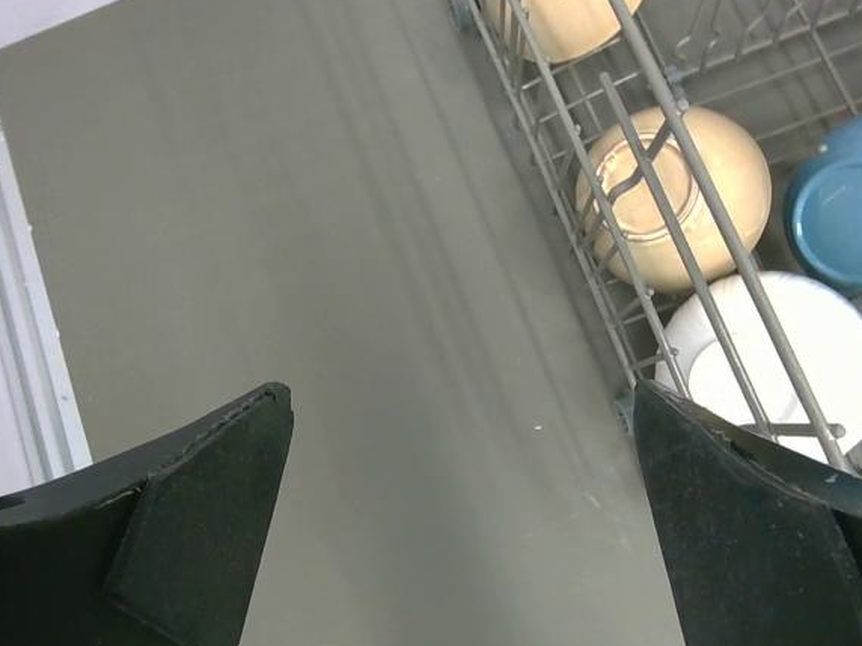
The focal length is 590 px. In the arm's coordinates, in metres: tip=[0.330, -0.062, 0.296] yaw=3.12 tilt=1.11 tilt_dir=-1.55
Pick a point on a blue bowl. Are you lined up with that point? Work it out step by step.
Blue bowl: at (858, 205)
Spot straight below the gripper: (494, 438)
Gap right in the picture: about 0.202 m
Gap up in the picture: about 0.117 m
Picture right, in the arm's axes = (cos(yaw), sin(yaw)) = (cos(3.12), sin(3.12)) = (-1.000, 0.022)
Picture up, in the arm's axes = (-sin(yaw), cos(yaw)) = (-0.022, -1.000)
Move = gap right * picture right + gap up * picture up = 0.202 * (-1.000, 0.022) + 0.117 * (-0.022, -1.000) = (-0.205, -0.113) m
New position = tip + move = (0.330, -0.062) + (-0.205, -0.113) = (0.125, -0.175) m
Distance to move = sqrt((-0.205)^2 + (-0.113)^2) = 0.234 m
Lined up (within 0.02 m)? 0.234 >= 0.02, so no
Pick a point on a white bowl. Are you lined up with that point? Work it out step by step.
White bowl: at (834, 342)
Spot straight below the gripper: (494, 438)
Gap right in the picture: about 0.174 m
Gap up in the picture: about 0.041 m
Picture right, in the arm's axes = (cos(yaw), sin(yaw)) = (cos(3.12), sin(3.12)) = (-1.000, 0.022)
Picture up, in the arm's axes = (-sin(yaw), cos(yaw)) = (-0.022, -1.000)
Move = gap right * picture right + gap up * picture up = 0.174 * (-1.000, 0.022) + 0.041 * (-0.022, -1.000) = (-0.175, -0.037) m
New position = tip + move = (0.330, -0.062) + (-0.175, -0.037) = (0.155, -0.099) m
Distance to move = sqrt((-0.175)^2 + (-0.037)^2) = 0.179 m
Lined up (within 0.02 m)? 0.179 >= 0.02, so no
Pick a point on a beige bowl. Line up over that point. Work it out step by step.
Beige bowl: at (734, 160)
Spot straight below the gripper: (494, 438)
Gap right in the picture: about 0.138 m
Gap up in the picture: about 0.145 m
Picture right, in the arm's axes = (cos(yaw), sin(yaw)) = (cos(3.12), sin(3.12)) = (-1.000, 0.022)
Picture up, in the arm's axes = (-sin(yaw), cos(yaw)) = (-0.022, -1.000)
Move = gap right * picture right + gap up * picture up = 0.138 * (-1.000, 0.022) + 0.145 * (-0.022, -1.000) = (-0.141, -0.142) m
New position = tip + move = (0.330, -0.062) + (-0.141, -0.142) = (0.189, -0.204) m
Distance to move = sqrt((-0.141)^2 + (-0.142)^2) = 0.200 m
Lined up before the move (within 0.02 m)? 0.200 >= 0.02, so no
